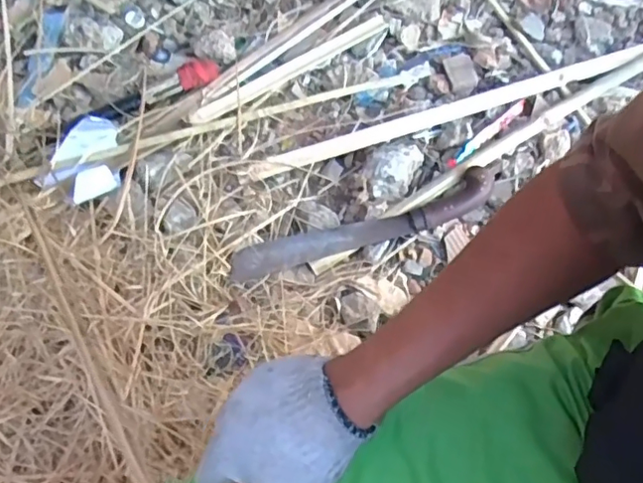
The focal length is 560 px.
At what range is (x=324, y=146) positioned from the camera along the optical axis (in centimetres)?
87.1

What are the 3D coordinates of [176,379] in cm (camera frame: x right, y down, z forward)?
(-17.9, 17.0, 70.5)

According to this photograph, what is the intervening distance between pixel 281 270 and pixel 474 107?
1.328 feet

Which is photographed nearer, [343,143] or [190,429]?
[190,429]

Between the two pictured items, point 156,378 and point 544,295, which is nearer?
point 544,295

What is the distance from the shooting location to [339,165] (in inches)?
35.14

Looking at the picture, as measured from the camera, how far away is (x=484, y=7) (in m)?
1.02

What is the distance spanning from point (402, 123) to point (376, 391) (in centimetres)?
59.0

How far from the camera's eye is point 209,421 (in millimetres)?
700

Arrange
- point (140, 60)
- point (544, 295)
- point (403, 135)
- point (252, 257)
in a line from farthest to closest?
point (140, 60) → point (403, 135) → point (252, 257) → point (544, 295)

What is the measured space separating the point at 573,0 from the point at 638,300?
0.79 meters

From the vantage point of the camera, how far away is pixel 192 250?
0.82 meters

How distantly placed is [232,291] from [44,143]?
0.37 metres

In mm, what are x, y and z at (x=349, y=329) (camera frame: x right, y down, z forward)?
(39, 121, 775)

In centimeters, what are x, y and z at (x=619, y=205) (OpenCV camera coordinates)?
(18.0, -2.2, 33.2)

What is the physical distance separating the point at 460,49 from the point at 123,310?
0.68 m

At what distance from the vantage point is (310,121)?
948 millimetres

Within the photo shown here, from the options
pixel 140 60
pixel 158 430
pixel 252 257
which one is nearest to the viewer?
pixel 158 430

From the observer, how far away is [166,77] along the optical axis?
958mm

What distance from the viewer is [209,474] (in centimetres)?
39.9

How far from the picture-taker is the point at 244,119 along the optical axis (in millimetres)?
887

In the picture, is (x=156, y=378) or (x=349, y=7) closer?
(x=156, y=378)

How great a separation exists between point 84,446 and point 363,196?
492 millimetres
